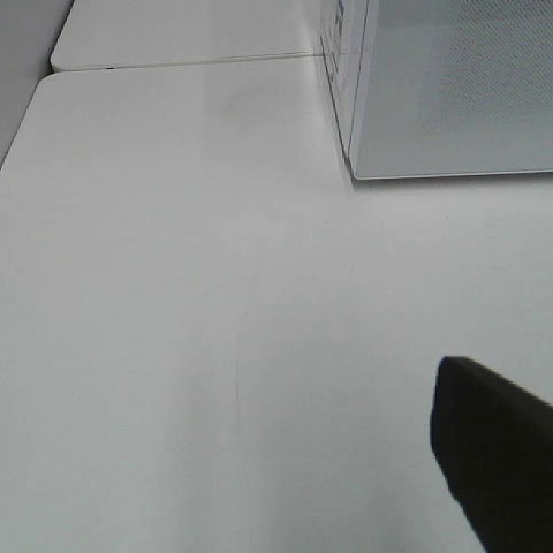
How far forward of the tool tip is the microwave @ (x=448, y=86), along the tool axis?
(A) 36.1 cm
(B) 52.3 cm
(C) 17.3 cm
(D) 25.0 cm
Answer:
A
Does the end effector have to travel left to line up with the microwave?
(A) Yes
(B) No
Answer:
B
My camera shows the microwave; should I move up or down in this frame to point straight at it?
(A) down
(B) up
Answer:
B
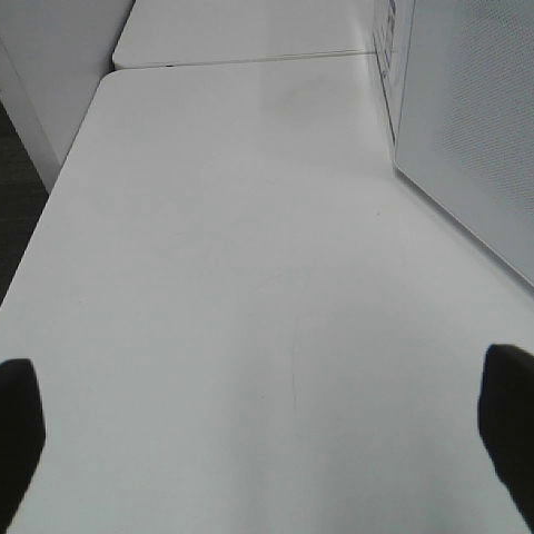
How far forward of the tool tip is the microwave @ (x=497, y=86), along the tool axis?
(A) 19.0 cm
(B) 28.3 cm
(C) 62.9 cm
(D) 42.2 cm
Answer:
B
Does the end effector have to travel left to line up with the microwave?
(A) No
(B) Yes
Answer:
A
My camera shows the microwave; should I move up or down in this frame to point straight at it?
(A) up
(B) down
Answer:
A
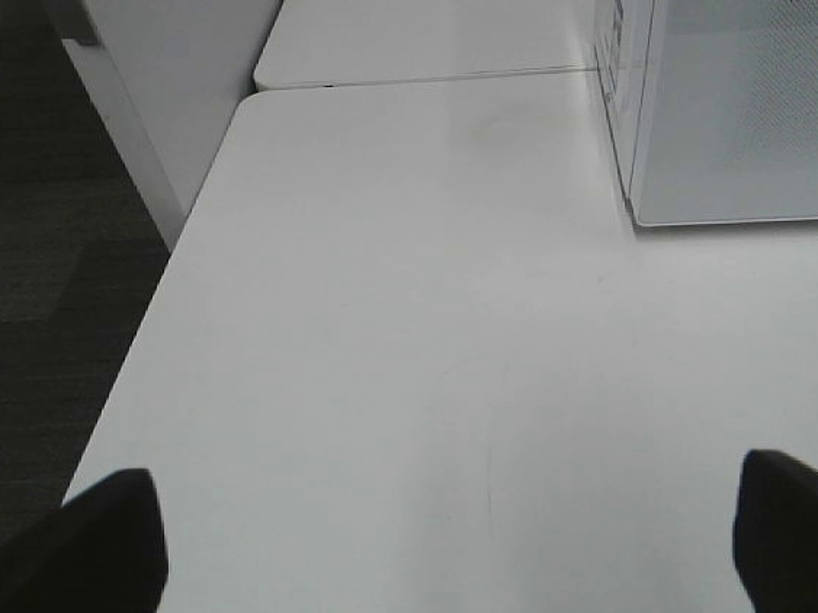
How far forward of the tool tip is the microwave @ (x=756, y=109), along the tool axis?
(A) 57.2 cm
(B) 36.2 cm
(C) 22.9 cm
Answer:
B
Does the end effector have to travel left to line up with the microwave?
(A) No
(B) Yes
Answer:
A
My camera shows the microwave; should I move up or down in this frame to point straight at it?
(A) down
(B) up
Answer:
B
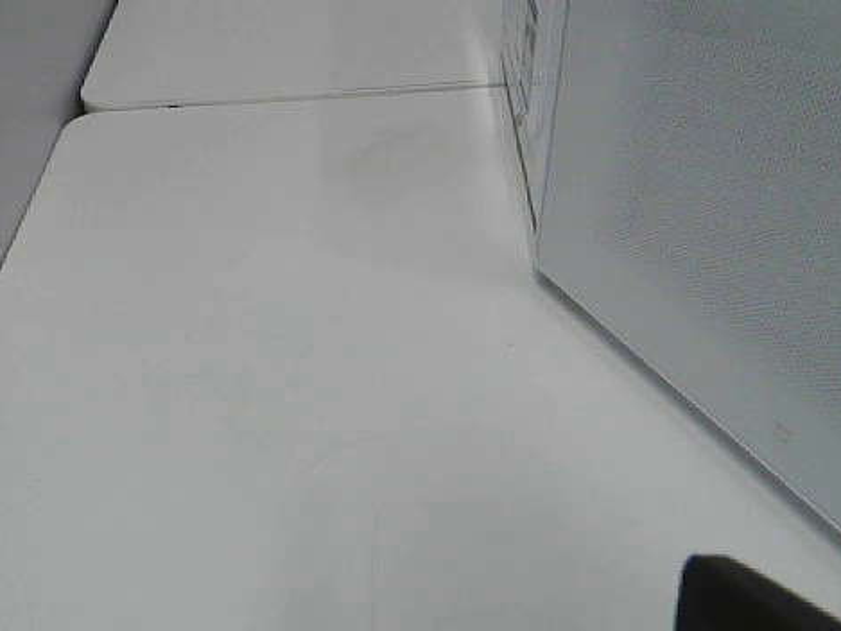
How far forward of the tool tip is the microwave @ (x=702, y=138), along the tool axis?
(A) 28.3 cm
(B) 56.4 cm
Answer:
A
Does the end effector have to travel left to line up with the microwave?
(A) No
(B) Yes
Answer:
A
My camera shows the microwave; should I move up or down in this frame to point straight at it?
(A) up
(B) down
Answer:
A
